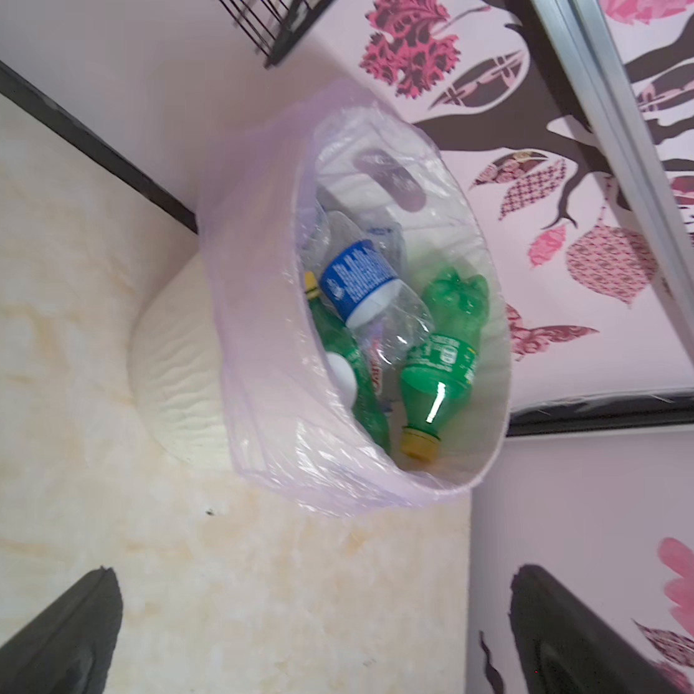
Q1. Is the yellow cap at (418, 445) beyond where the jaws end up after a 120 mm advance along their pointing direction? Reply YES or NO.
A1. YES

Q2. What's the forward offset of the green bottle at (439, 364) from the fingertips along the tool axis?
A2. 242 mm

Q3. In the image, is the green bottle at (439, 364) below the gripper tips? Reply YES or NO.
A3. NO

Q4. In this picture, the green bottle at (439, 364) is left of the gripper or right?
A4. right

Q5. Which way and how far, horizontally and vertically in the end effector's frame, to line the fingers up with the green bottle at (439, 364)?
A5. 109 mm right and 72 mm down

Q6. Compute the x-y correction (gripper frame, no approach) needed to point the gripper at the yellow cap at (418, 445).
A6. 93 mm right and 131 mm down

